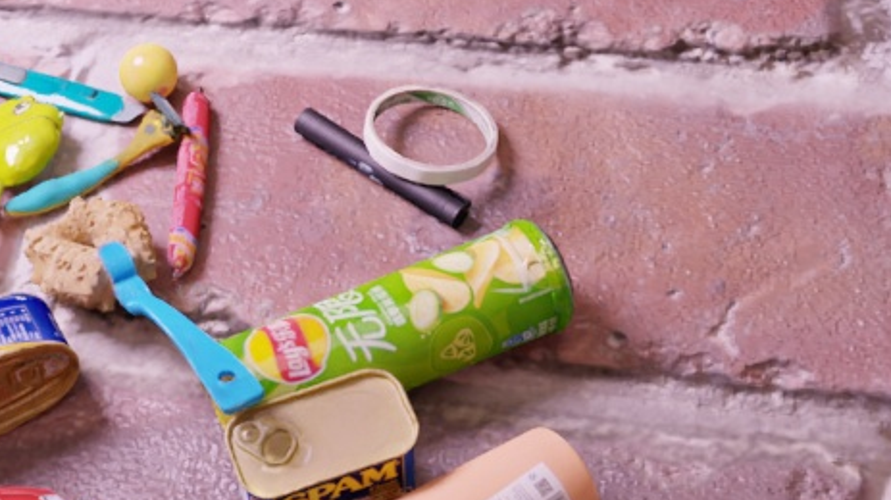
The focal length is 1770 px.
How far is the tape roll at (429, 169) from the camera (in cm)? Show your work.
Edge pixels: (361, 136), (498, 136)
True size across the line of sight ≈ 8.8 cm
Size in the image = 498 − 361 = 137 px
Distance = focal length × true size / size in the image = 1770 × 8.8 / 137 = 113.7 cm
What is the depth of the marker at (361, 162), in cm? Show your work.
Edge pixels: (295, 118), (470, 220)
True size across the line of sight ≈ 13.1 cm
Size in the image = √((470 − 295)² + (220 − 118)²) = 203 px
Distance = focal length × true size / size in the image = 1770 × 13.1 / 203 = 114.2 cm
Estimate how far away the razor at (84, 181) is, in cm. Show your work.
Edge pixels: (8, 215), (168, 100)
True size across the line of sight ≈ 13.0 cm
Size in the image = √((168 − 8)² + (215 − 100)²) = 197 px
Distance = focal length × true size / size in the image = 1770 × 13.0 / 197 = 116.8 cm
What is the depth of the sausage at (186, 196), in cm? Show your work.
Edge pixels: (198, 91), (181, 276)
True size across the line of sight ≈ 12.2 cm
Size in the image = √((198 − 181)² + (276 − 91)²) = 186 px
Distance = focal length × true size / size in the image = 1770 × 12.2 / 186 = 116.1 cm
